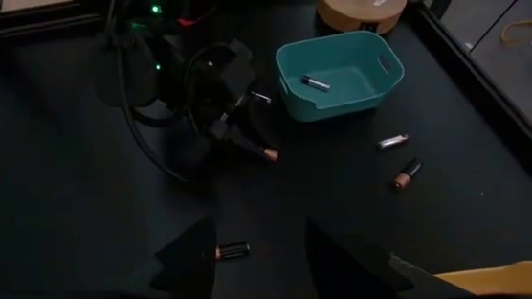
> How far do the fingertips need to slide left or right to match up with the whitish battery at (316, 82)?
Roughly 0.117 m right for the whitish battery at (316, 82).
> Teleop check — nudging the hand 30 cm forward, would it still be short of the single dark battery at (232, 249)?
no
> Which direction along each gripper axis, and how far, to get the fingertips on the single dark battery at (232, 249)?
The TCP reaches the single dark battery at (232, 249) after a tool-frame translation of 0.007 m left, 0.149 m down and 0.205 m forward.
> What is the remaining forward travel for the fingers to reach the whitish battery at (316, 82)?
0.383 m forward.
